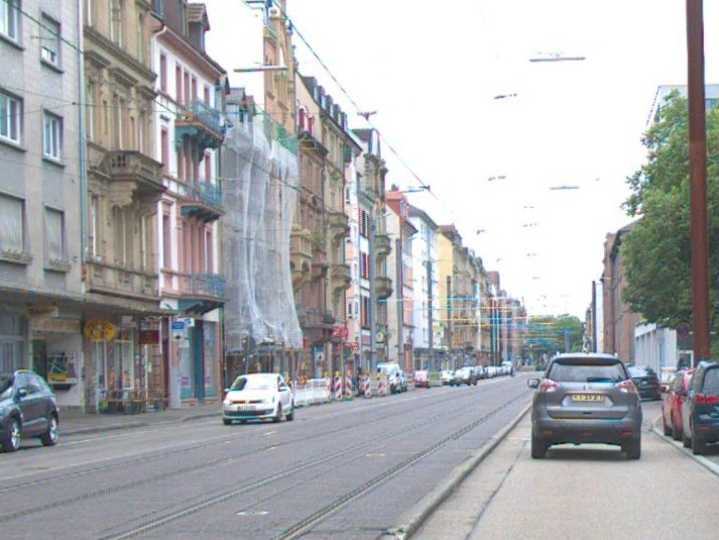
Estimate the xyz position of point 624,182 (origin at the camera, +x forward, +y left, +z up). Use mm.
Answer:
(65565, -10708, 3417)

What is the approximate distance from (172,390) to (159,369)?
37.1 inches

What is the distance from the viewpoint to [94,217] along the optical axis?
59.1 m

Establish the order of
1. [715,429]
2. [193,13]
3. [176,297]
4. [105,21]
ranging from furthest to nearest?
[193,13], [176,297], [105,21], [715,429]

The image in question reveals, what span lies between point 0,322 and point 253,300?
3090 cm

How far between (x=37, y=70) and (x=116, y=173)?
772 cm

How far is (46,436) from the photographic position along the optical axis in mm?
37374

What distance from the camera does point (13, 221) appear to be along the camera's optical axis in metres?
50.5

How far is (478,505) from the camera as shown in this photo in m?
17.9

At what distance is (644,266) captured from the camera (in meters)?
60.8

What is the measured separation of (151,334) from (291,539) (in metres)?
49.6

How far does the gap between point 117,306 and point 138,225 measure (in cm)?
440

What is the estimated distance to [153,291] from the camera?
65.9m

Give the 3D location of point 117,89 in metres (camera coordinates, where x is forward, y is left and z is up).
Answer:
(61.78, 8.67, 6.23)

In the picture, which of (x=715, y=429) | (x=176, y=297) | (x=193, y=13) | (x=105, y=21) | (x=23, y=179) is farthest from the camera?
(x=193, y=13)

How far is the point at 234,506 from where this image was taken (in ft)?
56.4

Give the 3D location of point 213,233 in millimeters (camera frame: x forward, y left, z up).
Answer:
(77514, 6627, 1555)

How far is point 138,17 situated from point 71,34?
354 inches

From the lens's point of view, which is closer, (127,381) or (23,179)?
(23,179)

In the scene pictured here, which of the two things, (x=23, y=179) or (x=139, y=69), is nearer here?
(x=23, y=179)

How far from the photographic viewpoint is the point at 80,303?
51.0 meters

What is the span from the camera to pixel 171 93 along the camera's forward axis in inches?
2761

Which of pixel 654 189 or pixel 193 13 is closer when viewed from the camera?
pixel 654 189
